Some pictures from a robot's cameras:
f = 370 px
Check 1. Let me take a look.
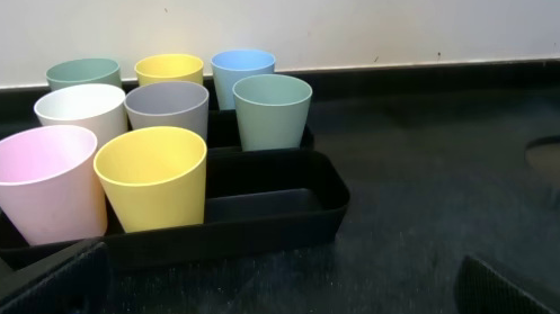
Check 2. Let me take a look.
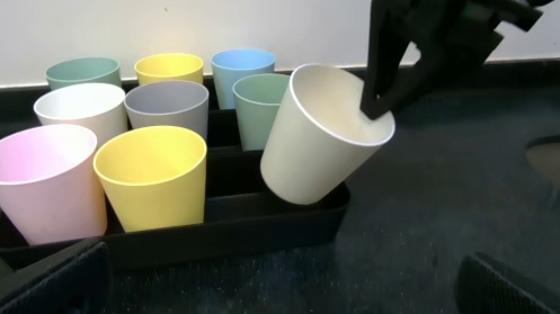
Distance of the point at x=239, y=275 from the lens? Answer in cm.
approximately 27.5 cm
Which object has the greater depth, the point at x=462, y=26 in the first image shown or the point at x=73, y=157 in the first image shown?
the point at x=462, y=26 in the first image shown
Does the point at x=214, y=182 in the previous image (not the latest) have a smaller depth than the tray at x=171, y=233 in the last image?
no
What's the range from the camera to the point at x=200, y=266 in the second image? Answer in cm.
approximately 28.0 cm
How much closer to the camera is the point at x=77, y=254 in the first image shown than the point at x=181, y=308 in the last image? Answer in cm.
15.8 cm
